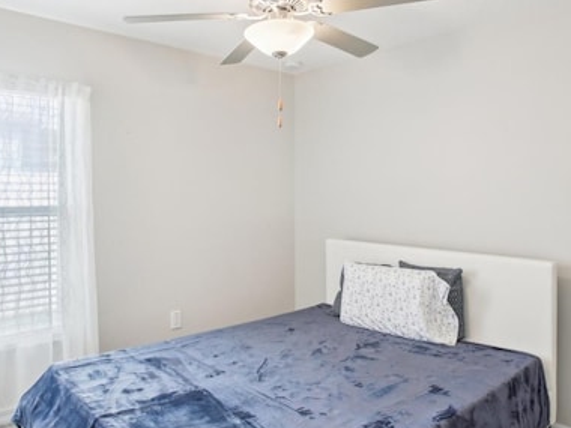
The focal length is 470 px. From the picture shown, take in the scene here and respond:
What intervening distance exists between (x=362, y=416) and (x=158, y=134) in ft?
7.76

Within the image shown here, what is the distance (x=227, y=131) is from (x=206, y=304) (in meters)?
1.38

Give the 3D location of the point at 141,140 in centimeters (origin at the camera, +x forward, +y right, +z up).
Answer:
(327, -101, 52)

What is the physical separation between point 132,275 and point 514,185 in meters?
2.54

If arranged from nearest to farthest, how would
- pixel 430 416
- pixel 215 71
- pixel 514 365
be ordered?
pixel 430 416
pixel 514 365
pixel 215 71

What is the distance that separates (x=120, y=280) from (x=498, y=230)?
247cm

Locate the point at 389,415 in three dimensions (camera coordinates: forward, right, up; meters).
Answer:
(1.86, 0.40, -0.77)

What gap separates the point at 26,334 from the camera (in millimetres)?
2746

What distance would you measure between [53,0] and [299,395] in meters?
2.45

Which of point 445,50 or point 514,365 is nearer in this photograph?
point 514,365

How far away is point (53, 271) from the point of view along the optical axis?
283cm

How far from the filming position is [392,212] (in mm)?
3504

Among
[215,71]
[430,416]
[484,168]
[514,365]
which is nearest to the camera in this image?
[430,416]

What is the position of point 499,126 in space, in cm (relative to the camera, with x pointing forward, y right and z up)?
(294, 132, 54)

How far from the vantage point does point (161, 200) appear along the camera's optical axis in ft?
11.1

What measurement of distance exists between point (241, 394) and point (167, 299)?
159 cm

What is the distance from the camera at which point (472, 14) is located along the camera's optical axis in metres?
2.83

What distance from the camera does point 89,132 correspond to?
9.59 ft

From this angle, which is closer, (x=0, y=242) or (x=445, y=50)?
(x=0, y=242)

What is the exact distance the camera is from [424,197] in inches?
130

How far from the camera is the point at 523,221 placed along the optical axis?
9.36 feet

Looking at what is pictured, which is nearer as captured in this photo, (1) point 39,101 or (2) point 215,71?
(1) point 39,101

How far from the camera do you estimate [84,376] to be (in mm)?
2143
